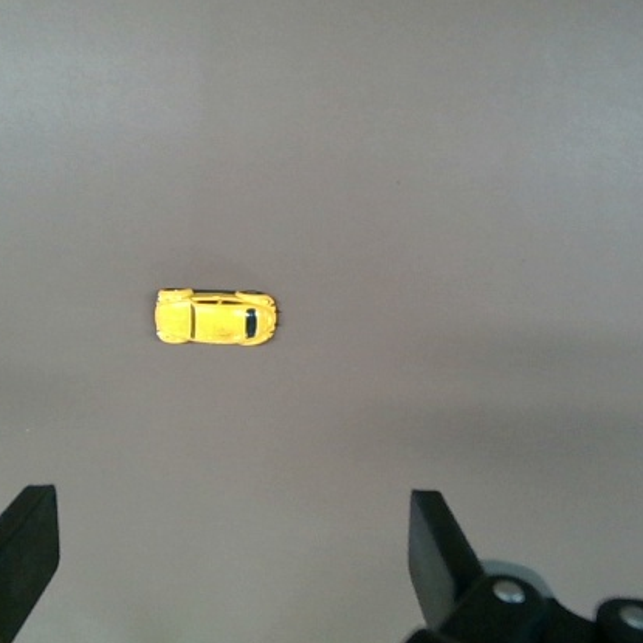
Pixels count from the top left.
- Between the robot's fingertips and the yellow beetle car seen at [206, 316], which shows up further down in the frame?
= the robot's fingertips
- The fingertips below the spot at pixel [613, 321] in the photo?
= yes
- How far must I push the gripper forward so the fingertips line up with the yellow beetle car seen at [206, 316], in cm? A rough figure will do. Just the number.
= 35
